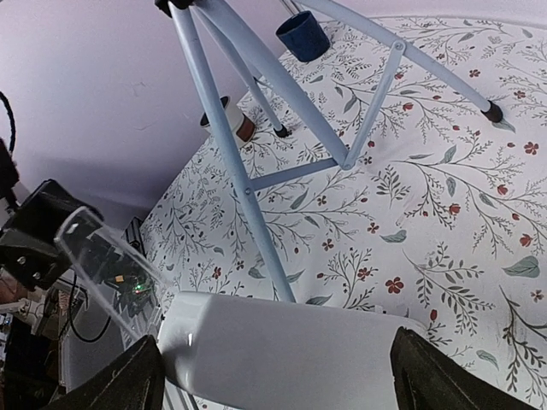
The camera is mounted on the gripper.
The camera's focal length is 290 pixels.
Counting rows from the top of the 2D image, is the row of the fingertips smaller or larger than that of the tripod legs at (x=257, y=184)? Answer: Larger
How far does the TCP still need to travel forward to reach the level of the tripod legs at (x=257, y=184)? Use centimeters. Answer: 16 centimeters
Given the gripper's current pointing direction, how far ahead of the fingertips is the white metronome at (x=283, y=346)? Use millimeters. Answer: 7 millimeters
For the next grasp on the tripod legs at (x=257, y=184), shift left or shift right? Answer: Left
